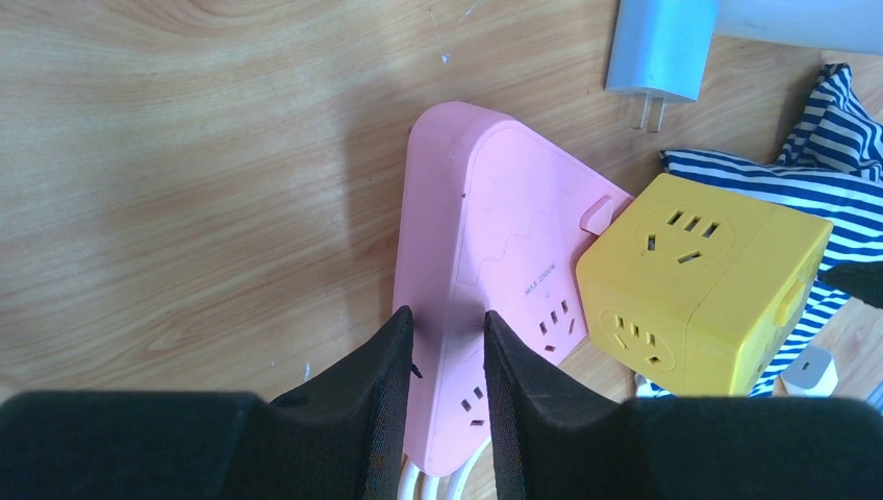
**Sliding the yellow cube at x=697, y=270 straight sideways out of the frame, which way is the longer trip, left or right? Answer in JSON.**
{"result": "left"}

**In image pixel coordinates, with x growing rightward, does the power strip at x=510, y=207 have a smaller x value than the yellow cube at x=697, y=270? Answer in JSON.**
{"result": "yes"}

